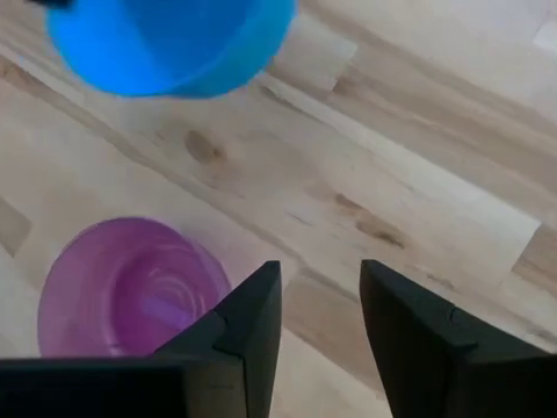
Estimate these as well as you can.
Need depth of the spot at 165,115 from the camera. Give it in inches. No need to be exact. 11
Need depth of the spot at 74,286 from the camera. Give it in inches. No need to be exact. 10
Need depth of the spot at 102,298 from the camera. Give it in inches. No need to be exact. 10
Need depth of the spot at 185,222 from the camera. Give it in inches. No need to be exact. 10
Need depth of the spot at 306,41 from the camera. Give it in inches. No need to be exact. 10
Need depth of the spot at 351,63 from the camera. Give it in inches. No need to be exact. 9
